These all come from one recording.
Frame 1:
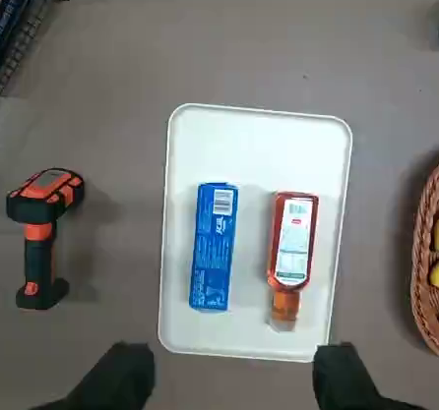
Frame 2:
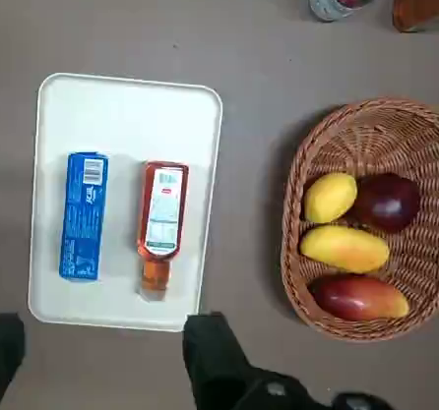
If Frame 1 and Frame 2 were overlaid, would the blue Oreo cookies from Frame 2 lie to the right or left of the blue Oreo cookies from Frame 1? left
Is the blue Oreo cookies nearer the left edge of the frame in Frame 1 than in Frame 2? no
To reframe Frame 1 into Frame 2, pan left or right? right
